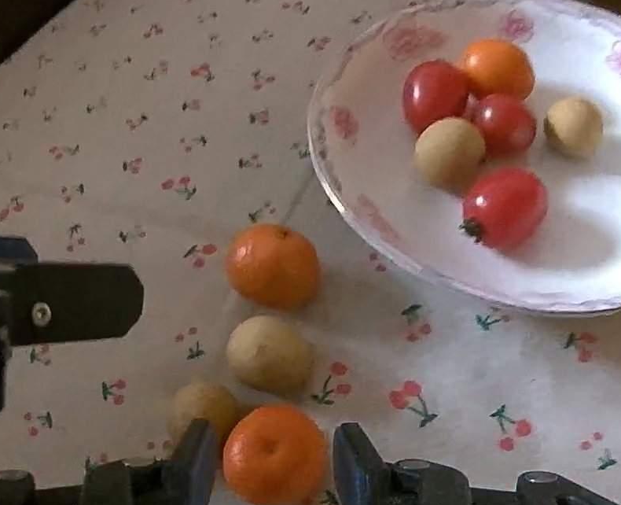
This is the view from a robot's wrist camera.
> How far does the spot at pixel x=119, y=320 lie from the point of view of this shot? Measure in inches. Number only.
5.7
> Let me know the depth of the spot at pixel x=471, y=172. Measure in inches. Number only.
9.2
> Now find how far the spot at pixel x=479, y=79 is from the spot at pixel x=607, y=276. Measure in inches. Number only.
4.2
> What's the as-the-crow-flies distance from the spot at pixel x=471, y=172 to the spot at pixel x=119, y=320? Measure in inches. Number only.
6.1
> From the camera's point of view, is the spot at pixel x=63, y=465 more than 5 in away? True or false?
true
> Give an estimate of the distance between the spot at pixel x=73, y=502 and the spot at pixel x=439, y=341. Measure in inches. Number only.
6.3
